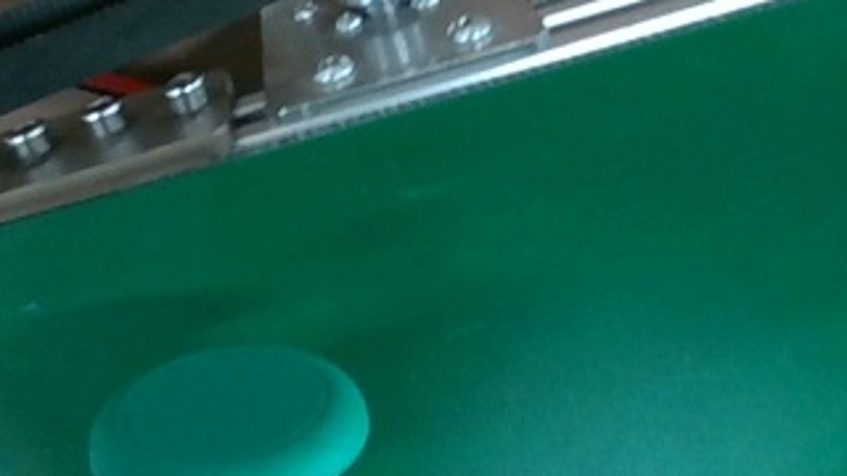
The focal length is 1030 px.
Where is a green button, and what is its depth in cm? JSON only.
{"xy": [231, 432], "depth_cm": 13.7}
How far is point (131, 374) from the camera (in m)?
0.195
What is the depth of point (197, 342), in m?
0.193
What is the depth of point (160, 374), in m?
0.152
